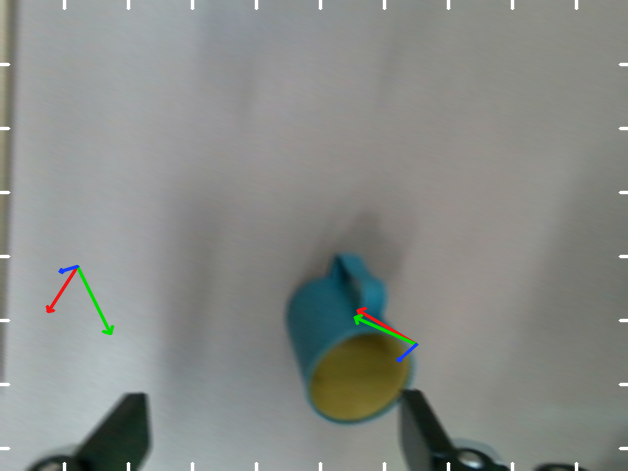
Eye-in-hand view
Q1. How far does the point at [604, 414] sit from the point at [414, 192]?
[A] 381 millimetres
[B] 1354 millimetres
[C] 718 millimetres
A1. A

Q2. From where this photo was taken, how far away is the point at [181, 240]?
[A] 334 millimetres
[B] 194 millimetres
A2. A

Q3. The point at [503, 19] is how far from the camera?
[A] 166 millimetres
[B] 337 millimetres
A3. B

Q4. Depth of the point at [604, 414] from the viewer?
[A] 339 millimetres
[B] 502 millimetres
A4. B

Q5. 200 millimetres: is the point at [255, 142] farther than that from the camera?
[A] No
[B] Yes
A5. B

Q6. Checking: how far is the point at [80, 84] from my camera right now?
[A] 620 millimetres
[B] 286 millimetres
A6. B

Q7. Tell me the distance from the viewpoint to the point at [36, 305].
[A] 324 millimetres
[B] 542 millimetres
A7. A

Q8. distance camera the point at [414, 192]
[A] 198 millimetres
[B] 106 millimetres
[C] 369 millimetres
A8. C

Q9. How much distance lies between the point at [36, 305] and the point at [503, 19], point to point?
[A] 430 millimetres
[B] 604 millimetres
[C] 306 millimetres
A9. A

